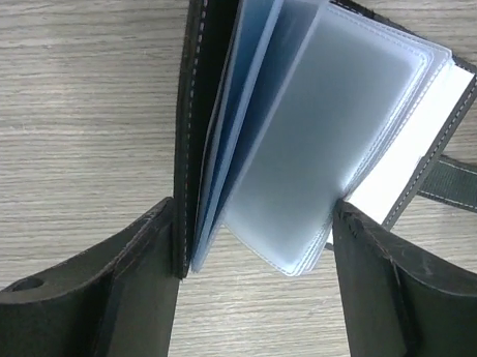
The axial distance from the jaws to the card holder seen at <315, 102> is 18 millimetres.
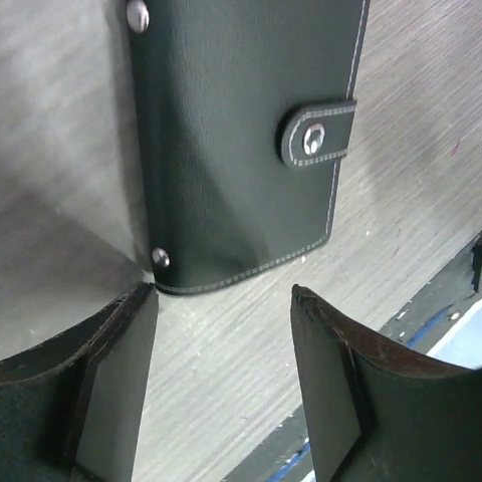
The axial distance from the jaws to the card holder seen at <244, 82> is 28 millimetres.
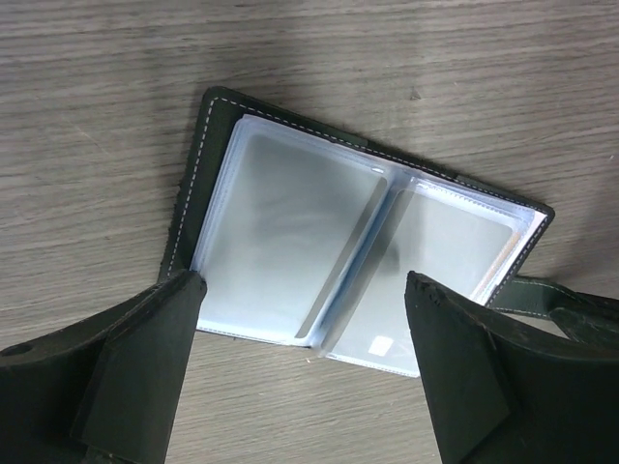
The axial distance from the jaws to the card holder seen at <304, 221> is 16 millimetres.
